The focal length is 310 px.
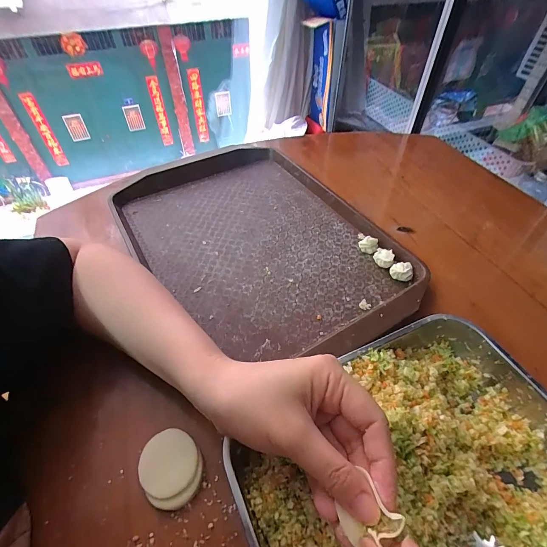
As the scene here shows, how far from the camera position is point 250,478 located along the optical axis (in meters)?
0.235

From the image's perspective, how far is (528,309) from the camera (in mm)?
365

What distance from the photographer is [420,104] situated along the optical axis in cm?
94.8

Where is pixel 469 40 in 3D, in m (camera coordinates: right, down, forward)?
(0.567, -0.671, 0.902)

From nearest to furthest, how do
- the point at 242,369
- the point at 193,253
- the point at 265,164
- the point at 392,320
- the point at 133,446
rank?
the point at 242,369 → the point at 133,446 → the point at 392,320 → the point at 193,253 → the point at 265,164

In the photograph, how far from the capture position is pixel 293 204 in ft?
1.604

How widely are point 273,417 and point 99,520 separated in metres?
0.174

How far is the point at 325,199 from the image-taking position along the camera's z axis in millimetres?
493

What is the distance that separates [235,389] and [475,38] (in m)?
1.185

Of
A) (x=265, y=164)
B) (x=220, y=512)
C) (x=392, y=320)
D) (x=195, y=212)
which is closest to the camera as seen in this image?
(x=220, y=512)

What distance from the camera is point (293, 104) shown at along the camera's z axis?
1553mm

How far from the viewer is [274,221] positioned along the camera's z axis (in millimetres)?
459

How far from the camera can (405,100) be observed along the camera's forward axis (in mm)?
1151

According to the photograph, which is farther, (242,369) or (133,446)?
(133,446)

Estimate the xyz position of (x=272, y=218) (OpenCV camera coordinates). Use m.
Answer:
(-0.001, -0.082, 0.465)

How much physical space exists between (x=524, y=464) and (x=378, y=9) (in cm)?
188.6

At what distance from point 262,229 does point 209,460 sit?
0.952 feet

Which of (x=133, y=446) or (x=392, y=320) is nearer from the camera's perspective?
(x=133, y=446)

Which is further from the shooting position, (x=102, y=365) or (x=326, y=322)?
(x=326, y=322)

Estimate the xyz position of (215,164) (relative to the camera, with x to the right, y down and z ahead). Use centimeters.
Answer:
(-10.3, -19.4, 55.4)

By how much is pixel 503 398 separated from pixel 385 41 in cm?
117.3

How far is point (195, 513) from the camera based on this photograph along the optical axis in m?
0.238

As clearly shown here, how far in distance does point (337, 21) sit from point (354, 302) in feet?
4.394
